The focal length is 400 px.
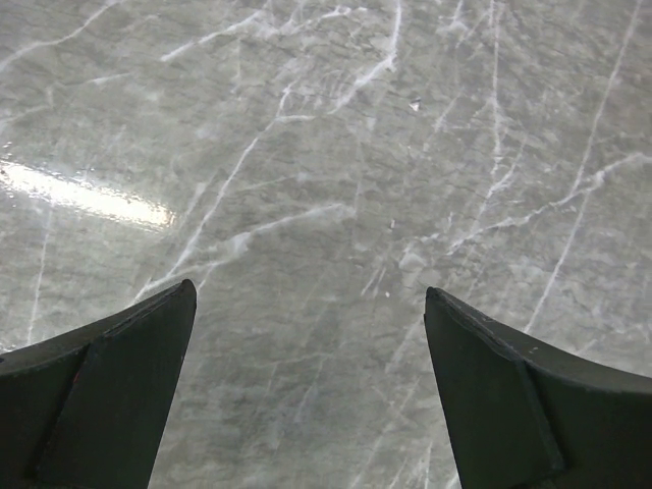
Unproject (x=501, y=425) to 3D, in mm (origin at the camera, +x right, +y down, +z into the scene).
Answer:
(38, 38, 84)

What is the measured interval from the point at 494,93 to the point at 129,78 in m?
0.307

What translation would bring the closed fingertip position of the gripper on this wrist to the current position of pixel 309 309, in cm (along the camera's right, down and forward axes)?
(-0.5, 2.7, 13.9)

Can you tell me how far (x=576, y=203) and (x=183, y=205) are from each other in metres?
0.374

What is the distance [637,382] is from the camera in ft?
0.214

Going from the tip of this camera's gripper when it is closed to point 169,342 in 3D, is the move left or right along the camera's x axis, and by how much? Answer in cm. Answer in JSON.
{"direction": "left", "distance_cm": 4.3}

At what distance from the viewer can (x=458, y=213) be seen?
0.343 meters

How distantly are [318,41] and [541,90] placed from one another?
0.776 ft

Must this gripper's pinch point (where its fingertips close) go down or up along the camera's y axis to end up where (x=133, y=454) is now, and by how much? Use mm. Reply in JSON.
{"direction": "down", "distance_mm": 37}

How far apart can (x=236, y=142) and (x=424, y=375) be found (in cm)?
23.0

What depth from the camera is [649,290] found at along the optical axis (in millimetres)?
436

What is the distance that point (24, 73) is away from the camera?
9.11 inches

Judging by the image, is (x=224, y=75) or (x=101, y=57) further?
(x=224, y=75)

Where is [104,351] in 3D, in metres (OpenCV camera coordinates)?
(-0.050, 0.024, 0.090)

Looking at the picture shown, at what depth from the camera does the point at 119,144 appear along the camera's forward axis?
0.248m

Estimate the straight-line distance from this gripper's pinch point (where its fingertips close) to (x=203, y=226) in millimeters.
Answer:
140

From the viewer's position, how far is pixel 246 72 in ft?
0.922

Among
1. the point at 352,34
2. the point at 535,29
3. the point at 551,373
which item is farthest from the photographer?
the point at 535,29

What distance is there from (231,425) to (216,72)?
0.785 ft

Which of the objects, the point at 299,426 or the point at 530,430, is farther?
the point at 299,426

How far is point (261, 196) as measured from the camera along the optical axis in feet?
0.918

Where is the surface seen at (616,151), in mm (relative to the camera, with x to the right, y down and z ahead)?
(319, -104, 429)

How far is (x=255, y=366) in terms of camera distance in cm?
27.2

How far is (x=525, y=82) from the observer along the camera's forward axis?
0.383 meters

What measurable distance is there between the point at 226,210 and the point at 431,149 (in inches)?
7.07

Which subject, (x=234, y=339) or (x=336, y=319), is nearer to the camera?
(x=234, y=339)

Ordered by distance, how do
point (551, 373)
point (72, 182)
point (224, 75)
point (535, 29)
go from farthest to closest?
point (535, 29) → point (224, 75) → point (72, 182) → point (551, 373)
